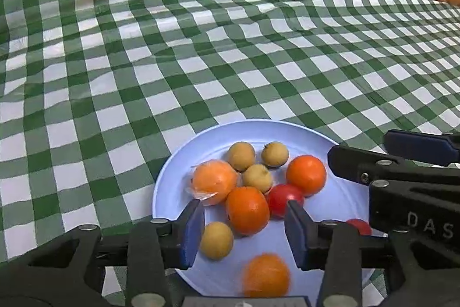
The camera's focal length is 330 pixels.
- camera range to the yellow fruit at 217,238: 9.2 in
- width of the orange at 246,204: 1.3 in
